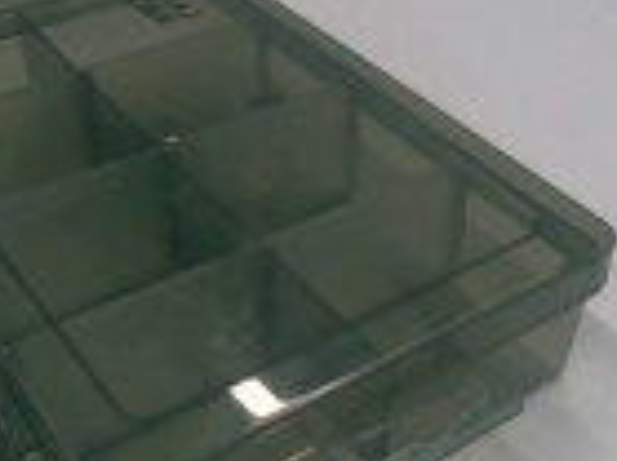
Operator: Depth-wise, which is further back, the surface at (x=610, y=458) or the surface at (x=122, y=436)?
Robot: surface at (x=610, y=458)
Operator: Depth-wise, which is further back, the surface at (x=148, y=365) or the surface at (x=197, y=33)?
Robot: surface at (x=197, y=33)
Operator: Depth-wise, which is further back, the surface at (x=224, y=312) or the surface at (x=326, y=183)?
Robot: surface at (x=326, y=183)
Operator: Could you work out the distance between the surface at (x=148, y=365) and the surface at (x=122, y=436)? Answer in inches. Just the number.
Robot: 0.8
